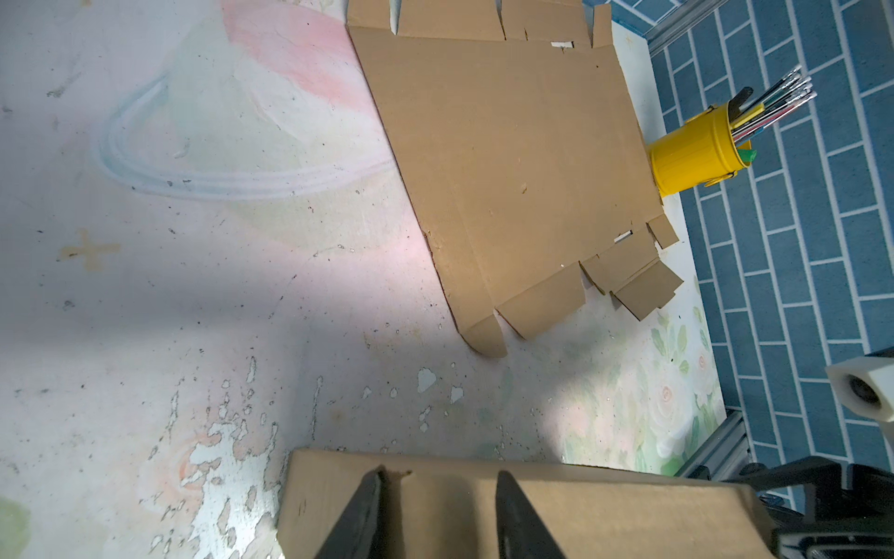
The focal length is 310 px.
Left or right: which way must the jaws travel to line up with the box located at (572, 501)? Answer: Right.
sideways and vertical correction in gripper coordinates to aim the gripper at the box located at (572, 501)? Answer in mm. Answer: Right: 51 millimetres, down: 22 millimetres.
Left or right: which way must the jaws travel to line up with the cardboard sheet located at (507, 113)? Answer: Right.
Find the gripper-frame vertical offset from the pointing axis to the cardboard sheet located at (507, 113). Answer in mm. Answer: Up: 111 millimetres.
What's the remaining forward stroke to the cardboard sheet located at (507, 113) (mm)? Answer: Roughly 370 millimetres.
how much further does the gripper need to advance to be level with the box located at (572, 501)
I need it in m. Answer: Roughly 0.010 metres.
